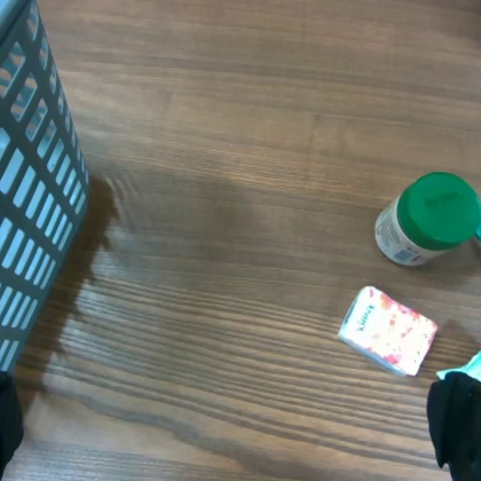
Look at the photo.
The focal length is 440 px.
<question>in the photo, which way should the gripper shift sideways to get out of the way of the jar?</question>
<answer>left</answer>
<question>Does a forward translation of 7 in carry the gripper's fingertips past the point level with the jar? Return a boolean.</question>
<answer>false</answer>
